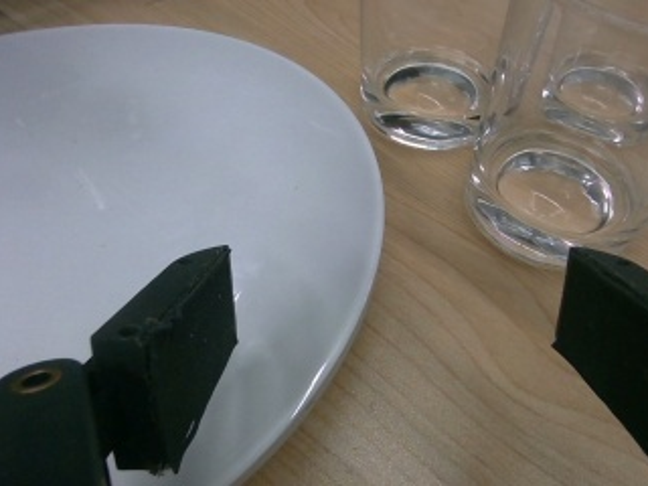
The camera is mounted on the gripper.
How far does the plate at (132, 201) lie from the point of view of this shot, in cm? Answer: Approximately 16.1 cm.
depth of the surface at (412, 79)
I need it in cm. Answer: Approximately 18.0 cm.
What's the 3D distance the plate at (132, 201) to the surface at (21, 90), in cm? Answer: Approximately 7.9 cm.
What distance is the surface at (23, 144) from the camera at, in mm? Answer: Approximately 180 mm.
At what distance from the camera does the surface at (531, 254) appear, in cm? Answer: Approximately 14.6 cm.
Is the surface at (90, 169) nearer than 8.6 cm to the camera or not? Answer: No.
